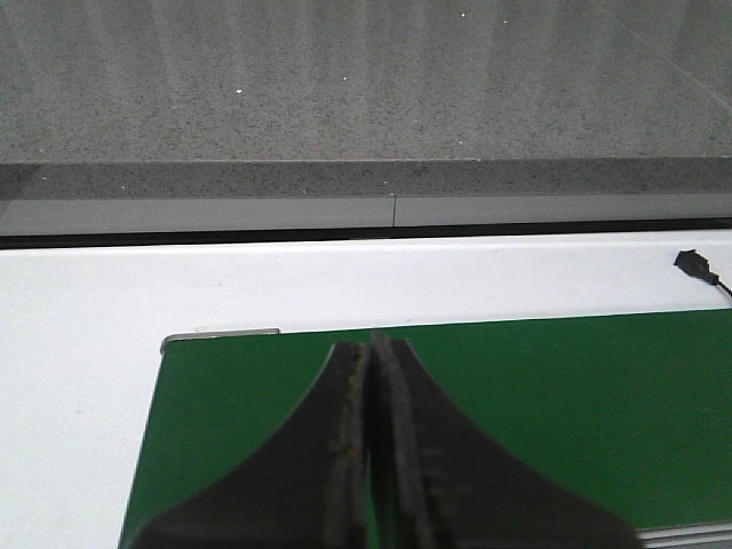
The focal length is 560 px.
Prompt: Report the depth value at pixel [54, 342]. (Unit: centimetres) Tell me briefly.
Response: 46.5 centimeters.

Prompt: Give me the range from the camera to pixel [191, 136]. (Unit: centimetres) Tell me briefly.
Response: 54.5 centimeters from the camera.

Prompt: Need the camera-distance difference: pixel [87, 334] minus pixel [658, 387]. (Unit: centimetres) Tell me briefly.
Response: About 11.1 centimeters further away.

